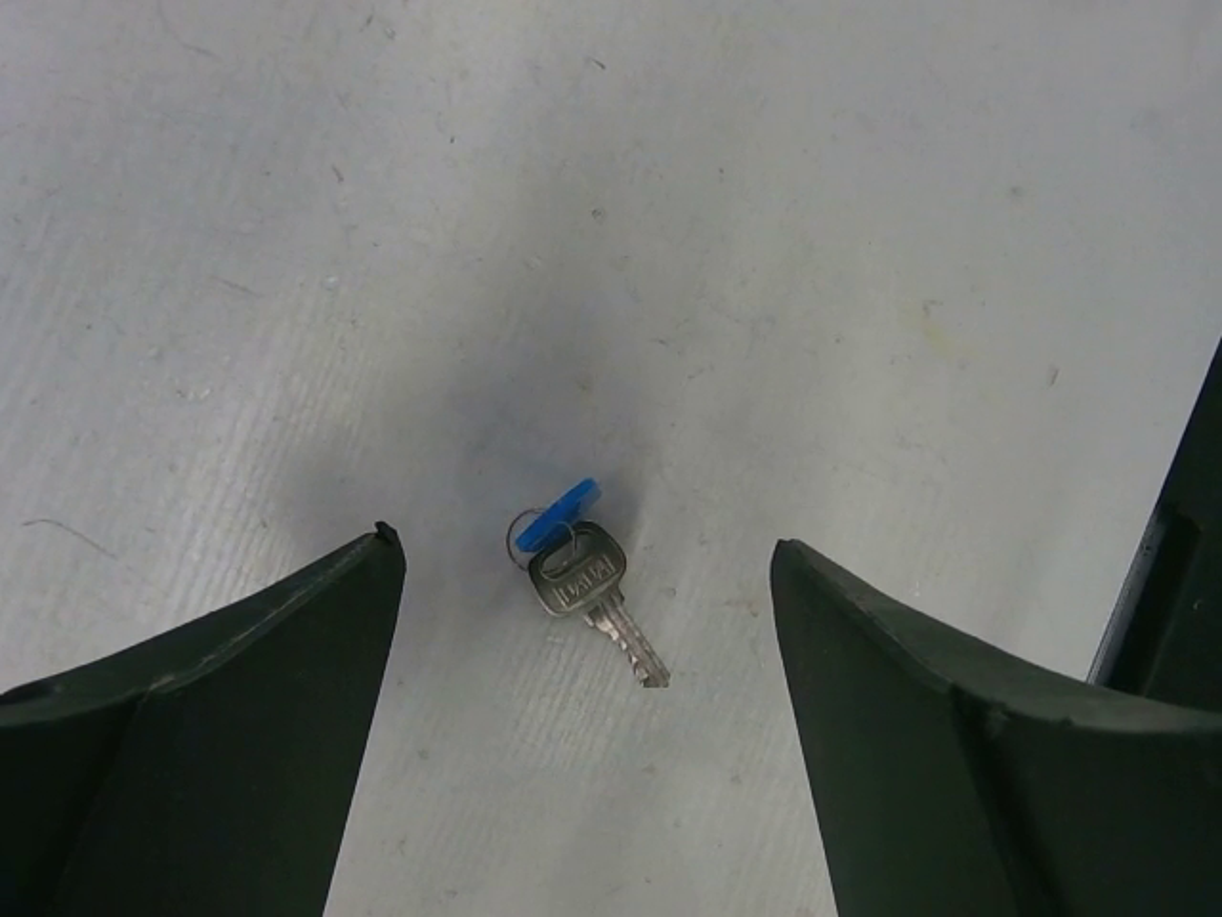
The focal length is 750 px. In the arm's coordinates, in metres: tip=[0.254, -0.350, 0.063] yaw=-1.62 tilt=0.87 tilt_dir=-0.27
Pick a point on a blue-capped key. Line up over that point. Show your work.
Blue-capped key: at (554, 524)
Where the gripper would land: (546, 526)
Error right in the picture ≈ 0.002 m
Error up in the picture ≈ 0.000 m
Picture right, in the arm's axes = (cos(yaw), sin(yaw)) = (cos(-1.62), sin(-1.62)) = (-0.049, -0.999)
Picture up, in the arm's axes = (-sin(yaw), cos(yaw)) = (0.999, -0.049)
Move = error right * picture right + error up * picture up = 0.002 * (-0.049, -0.999) + 0.000 * (0.999, -0.049) = (0.000, -0.002) m
Target = tip + move = (0.254, -0.350) + (0.000, -0.002) = (0.254, -0.352) m
Length of the move = sqrt(0.000^2 + (-0.002)^2) = 0.002 m
Already lined up (within 0.02 m)? 0.002 < 0.02, so yes
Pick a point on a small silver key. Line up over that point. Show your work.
Small silver key: at (579, 572)
Where the gripper would land: (546, 526)
Error right in the picture ≈ 0.009 m
Error up in the picture ≈ -0.013 m
Picture right, in the arm's axes = (cos(yaw), sin(yaw)) = (cos(-1.62), sin(-1.62)) = (-0.049, -0.999)
Picture up, in the arm's axes = (-sin(yaw), cos(yaw)) = (0.999, -0.049)
Move = error right * picture right + error up * picture up = 0.009 * (-0.049, -0.999) + (-0.013) * (0.999, -0.049) = (-0.013, -0.008) m
Target = tip + move = (0.254, -0.350) + (-0.013, -0.008) = (0.241, -0.358) m
Length of the move = sqrt((-0.013)^2 + (-0.008)^2) = 0.015 m
Already lined up (within 0.02 m)? 0.015 < 0.02, so yes
